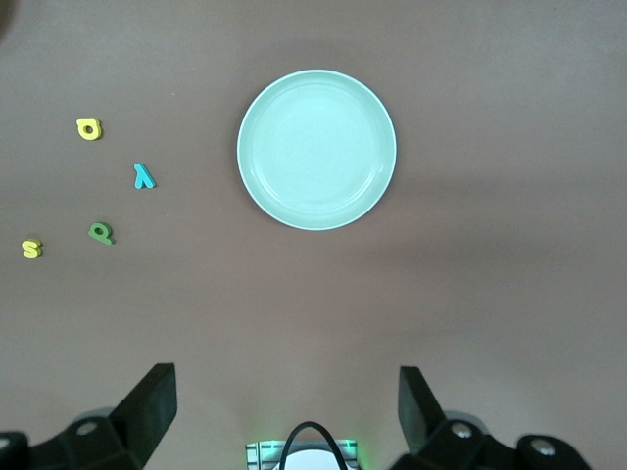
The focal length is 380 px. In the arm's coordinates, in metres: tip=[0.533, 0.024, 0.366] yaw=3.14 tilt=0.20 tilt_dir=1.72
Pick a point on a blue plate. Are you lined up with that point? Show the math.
Blue plate: pixel (316, 141)
Where the gripper would land: (296, 196)
Gap right in the image ≈ 0.029 m
Gap up in the image ≈ 0.072 m
Image right, in the arm's axes = (cos(yaw), sin(yaw)) = (cos(3.14), sin(3.14)) = (-1.000, 0.002)
Image up, in the arm's axes = (-sin(yaw), cos(yaw)) = (-0.002, -1.000)
Move = gap right × image right + gap up × image up = 0.029 × (-1.000, 0.002) + 0.072 × (-0.002, -1.000) = (-0.029, -0.072) m
New position = tip + move = (0.533, 0.024) + (-0.029, -0.072) = (0.504, -0.048) m
Length of the move = √((-0.029)² + (-0.072)²) = 0.078 m
Lined up (within 0.02 m)? 0.078 ≥ 0.02, so no
